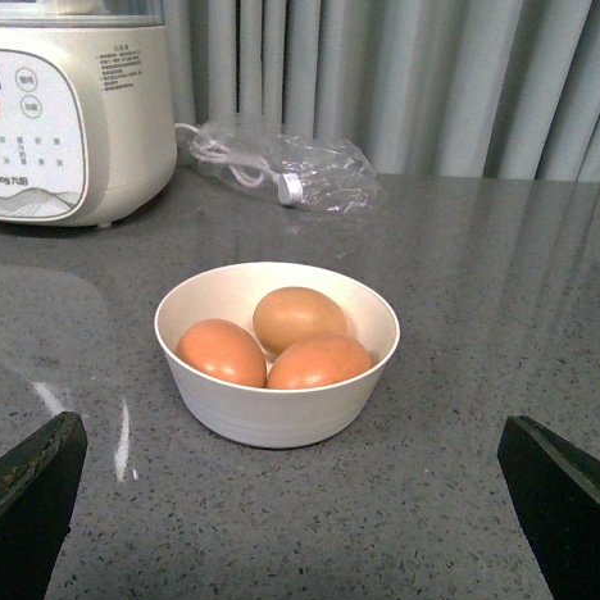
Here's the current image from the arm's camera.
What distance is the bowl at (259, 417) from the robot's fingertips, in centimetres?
about 11.7 cm
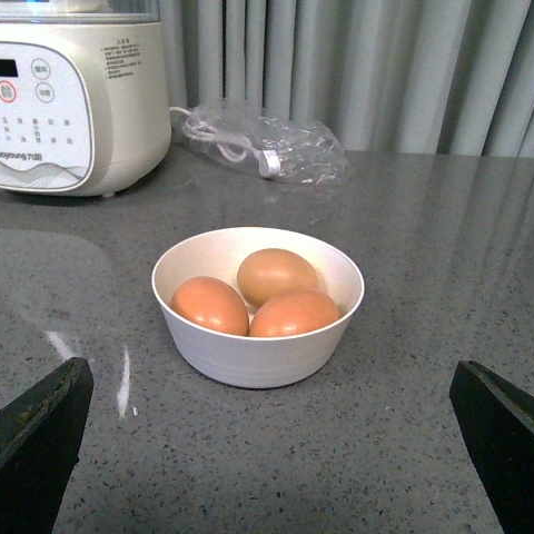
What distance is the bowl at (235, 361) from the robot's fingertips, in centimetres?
about 11.8 cm
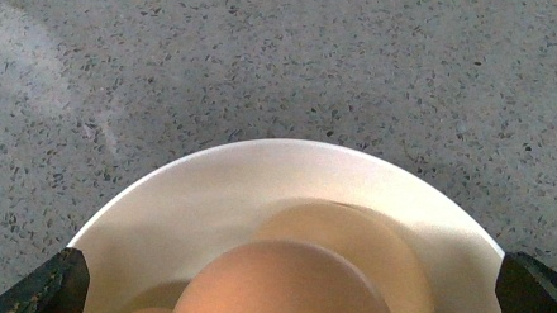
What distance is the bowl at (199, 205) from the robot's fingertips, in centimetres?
about 4.4 cm
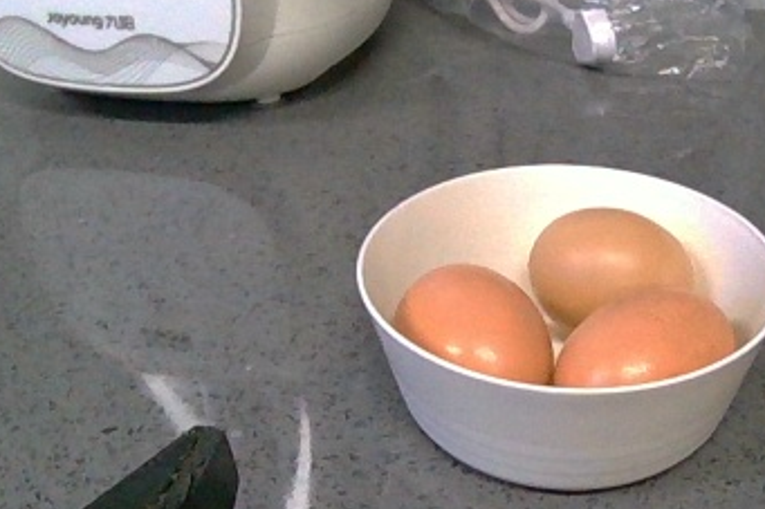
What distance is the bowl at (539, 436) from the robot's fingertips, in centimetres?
about 11.7 cm
